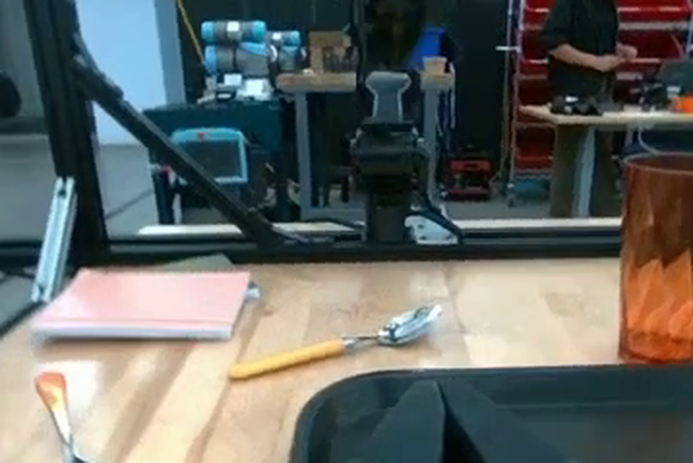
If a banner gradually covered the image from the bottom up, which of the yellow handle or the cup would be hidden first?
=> The yellow handle
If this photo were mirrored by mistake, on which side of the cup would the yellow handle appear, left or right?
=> Right
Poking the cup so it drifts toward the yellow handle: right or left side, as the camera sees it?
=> Right
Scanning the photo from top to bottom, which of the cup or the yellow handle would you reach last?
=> The yellow handle
